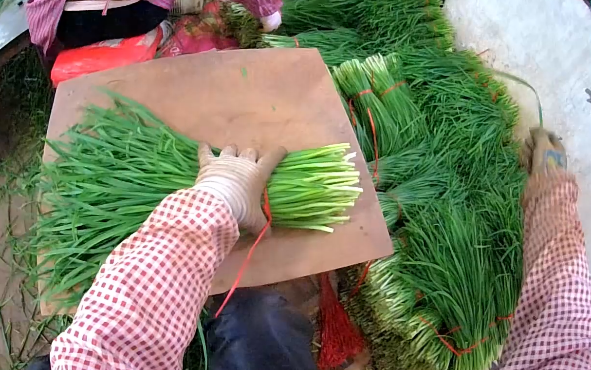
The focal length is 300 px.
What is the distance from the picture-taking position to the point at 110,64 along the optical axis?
24.39 inches

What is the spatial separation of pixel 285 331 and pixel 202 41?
1177mm

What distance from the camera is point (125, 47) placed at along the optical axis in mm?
647

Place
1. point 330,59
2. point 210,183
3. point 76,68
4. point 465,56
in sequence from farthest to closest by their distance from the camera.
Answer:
point 465,56
point 330,59
point 76,68
point 210,183

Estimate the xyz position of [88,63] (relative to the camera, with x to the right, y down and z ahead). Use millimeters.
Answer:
(-525, -338, 596)

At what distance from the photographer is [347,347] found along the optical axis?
29.84 inches

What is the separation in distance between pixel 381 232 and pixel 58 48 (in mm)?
1011

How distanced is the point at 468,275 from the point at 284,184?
1.911 feet

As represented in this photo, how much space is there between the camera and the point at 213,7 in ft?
4.042

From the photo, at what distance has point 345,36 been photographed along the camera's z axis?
1.067m

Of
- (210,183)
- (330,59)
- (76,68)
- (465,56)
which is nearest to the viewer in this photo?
(210,183)

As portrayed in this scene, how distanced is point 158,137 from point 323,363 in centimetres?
70.8

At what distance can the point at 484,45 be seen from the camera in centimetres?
110.1

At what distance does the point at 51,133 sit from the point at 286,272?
0.518 metres

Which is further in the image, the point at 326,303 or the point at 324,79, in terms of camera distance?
the point at 326,303

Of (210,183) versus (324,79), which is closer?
(210,183)

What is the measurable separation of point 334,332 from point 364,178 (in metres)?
0.481

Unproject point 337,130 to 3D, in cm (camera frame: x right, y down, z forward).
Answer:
(8.1, -10.5, 56.4)

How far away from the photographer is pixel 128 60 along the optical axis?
64.4 cm

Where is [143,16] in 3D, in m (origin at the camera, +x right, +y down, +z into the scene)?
(-1.091, -1.314, 1.783)

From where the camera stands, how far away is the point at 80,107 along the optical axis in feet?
1.500

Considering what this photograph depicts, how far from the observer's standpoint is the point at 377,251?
0.483 m

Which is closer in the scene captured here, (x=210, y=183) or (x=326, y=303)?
(x=210, y=183)
